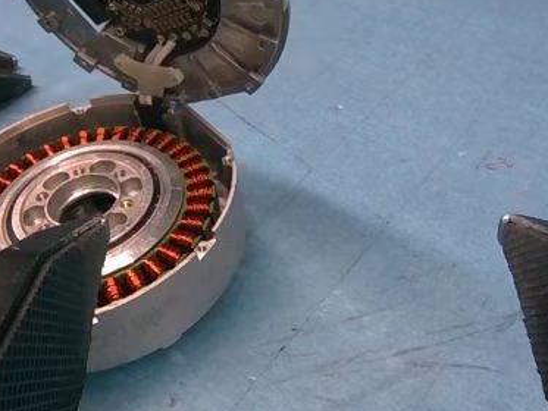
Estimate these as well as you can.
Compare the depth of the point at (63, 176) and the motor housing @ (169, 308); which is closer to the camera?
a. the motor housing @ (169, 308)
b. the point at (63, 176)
a.
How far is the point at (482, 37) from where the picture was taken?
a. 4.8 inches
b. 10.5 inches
b.
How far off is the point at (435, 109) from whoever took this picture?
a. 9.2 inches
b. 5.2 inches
a.
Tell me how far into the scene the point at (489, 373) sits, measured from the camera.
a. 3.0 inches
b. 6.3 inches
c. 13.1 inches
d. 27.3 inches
b.
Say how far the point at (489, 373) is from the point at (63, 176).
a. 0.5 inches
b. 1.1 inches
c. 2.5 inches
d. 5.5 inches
d.
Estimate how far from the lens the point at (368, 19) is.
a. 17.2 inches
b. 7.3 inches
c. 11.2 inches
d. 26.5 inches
c.
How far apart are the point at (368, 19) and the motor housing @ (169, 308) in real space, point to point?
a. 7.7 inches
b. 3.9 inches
a.
